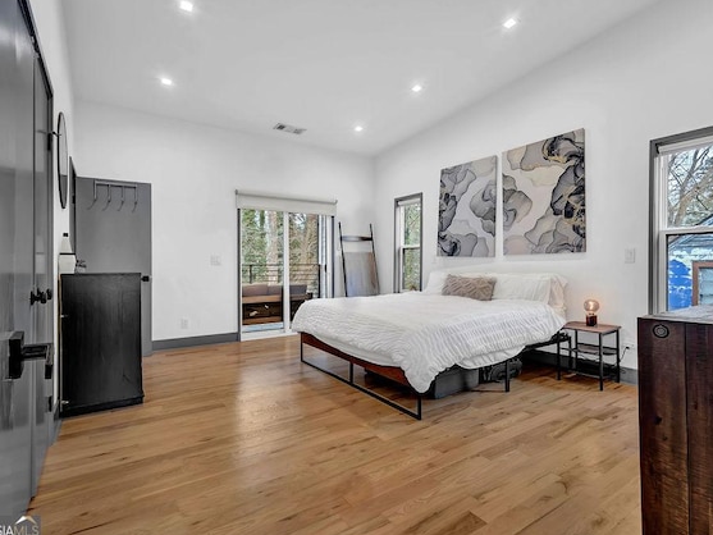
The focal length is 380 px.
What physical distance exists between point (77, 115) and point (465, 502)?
18.0 ft

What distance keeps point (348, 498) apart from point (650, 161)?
3.58 meters

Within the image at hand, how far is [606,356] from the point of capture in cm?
354

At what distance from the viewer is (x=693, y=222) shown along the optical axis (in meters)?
3.09

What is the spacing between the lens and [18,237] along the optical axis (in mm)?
1397

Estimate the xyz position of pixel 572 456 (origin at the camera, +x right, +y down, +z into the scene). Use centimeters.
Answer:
(123, 107, 212)

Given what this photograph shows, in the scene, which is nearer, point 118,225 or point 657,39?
point 657,39

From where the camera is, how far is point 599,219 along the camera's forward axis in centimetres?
361

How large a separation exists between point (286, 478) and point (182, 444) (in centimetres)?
80

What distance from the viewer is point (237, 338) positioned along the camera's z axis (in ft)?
18.1

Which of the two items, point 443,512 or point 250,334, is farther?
point 250,334

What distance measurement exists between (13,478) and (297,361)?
3.12m

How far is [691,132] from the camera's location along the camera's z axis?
2.99 meters

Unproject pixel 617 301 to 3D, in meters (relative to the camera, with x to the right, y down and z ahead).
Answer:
(2.44, 0.32, 3.48)

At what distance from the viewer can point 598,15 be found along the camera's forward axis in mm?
3309

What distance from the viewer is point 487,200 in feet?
15.4

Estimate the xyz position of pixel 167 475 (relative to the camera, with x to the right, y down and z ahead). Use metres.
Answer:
(-0.99, 1.09, 2.03)

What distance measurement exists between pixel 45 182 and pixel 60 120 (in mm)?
1040

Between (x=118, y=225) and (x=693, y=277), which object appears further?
(x=118, y=225)

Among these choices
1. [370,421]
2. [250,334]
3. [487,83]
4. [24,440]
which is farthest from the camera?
[250,334]

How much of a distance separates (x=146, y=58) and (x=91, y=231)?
2.10 m

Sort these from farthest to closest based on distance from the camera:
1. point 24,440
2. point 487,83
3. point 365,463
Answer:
point 487,83, point 365,463, point 24,440

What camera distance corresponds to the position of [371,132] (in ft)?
19.1
